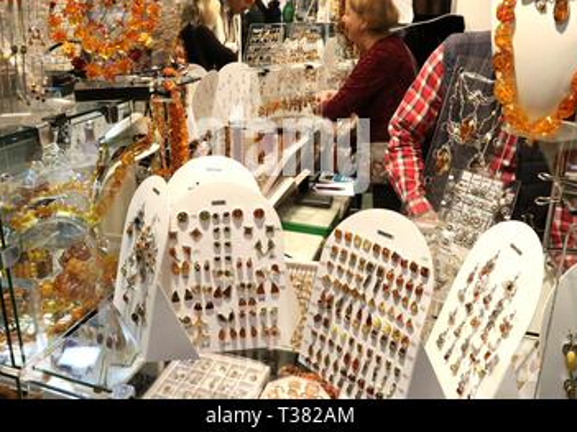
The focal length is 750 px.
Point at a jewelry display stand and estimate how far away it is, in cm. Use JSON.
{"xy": [369, 306], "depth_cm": 108.7}
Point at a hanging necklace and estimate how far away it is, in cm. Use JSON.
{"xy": [96, 9], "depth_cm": 139.8}
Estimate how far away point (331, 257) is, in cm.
114.5
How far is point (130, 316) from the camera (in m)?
1.179
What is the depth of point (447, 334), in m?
1.056
